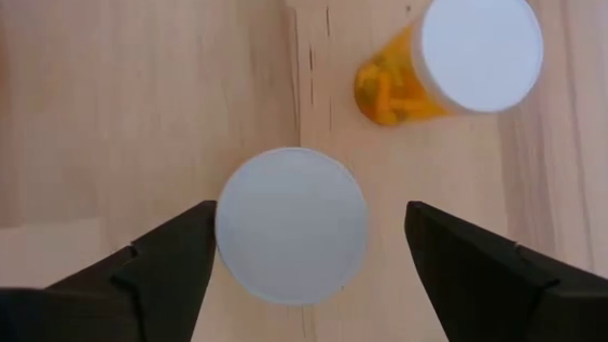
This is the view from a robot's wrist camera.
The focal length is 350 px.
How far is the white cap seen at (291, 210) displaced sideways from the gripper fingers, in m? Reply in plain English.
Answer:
0.008 m to the left, more or less.
